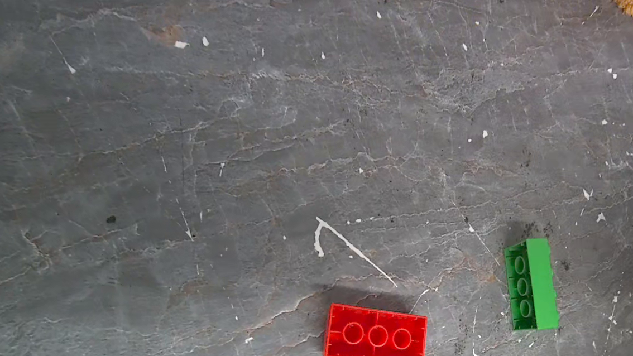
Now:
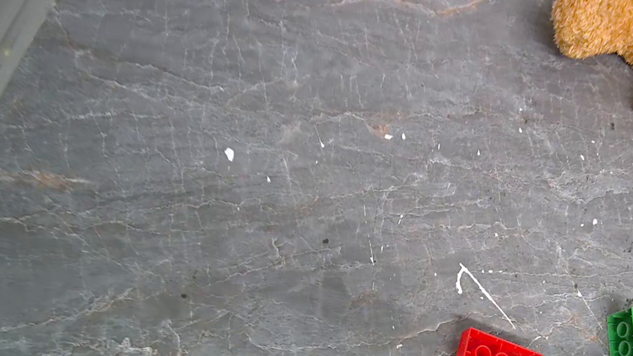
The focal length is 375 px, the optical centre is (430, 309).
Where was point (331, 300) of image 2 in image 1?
[138, 301]
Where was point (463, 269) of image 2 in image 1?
[322, 224]
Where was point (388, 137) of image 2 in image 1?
[180, 45]
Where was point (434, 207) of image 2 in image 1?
[269, 144]
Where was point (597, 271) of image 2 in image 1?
[491, 197]
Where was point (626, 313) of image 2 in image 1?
[522, 246]
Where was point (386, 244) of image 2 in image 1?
[206, 209]
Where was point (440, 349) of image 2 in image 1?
[304, 332]
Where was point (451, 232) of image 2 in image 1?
[298, 176]
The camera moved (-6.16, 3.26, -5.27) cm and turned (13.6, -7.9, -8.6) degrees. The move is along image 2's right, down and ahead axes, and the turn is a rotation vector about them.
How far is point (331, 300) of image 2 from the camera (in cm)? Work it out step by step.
Same point in image 1: (138, 301)
Lens distortion: small
Corrected for the turn = (138, 301) rotated by (-13.6, 7.9, 8.6) degrees = (209, 351)
Disparity in x = 209 - 331 = -122 px
Pixels from centre = 209 - 430 = -221 px
Depth = (focal length * move right - pixels from centre * move ahead) / disparity = (375 * (-6.16) - (-221) * (-5.27)) / (-122) = (-2310 - 1164.67) / (-122) = -3474.67 / (-122) = 28.5 cm
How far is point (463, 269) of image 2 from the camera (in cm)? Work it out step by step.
Same point in image 1: (322, 224)
Lens distortion: small
Corrected for the turn = (322, 224) rotated by (-13.6, 7.9, 8.6) degrees = (385, 305)
Disparity in x = 385 - 463 = -78 px
Pixels from centre = 385 - 430 = -45 px
Depth = (focal length * move right - pixels from centre * move ahead) / disparity = (375 * (-6.16) - (-45) * (-5.27)) / (-78) = (-2310 - 237.15) / (-78) = -2547.15 / (-78) = 32.7 cm
